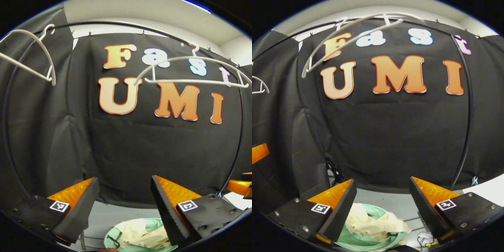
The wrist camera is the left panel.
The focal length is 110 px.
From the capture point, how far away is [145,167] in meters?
0.84

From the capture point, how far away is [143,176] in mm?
854

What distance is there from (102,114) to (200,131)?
0.78 metres

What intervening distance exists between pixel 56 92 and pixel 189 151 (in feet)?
3.71

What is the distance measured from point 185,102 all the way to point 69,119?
35.30 inches

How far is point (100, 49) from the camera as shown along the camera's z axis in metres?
0.77

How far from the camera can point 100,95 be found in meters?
0.79

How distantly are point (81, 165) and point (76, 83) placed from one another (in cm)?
78.7

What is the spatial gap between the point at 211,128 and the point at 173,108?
0.37 meters

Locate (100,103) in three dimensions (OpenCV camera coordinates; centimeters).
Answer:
(-18.7, -18.7, 79.6)

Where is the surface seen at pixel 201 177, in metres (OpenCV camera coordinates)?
(0.685, 0.520, 0.740)

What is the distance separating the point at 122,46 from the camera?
0.76 m

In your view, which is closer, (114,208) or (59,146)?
(59,146)

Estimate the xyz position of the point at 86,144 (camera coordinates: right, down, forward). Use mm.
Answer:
(-321, 171, 871)

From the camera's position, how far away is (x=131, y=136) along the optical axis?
32.23 inches

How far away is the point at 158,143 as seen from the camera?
2.632 ft

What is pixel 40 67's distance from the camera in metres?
0.43

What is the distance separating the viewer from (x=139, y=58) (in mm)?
755

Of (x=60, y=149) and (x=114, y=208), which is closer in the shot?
(x=60, y=149)

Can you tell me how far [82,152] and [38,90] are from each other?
636mm
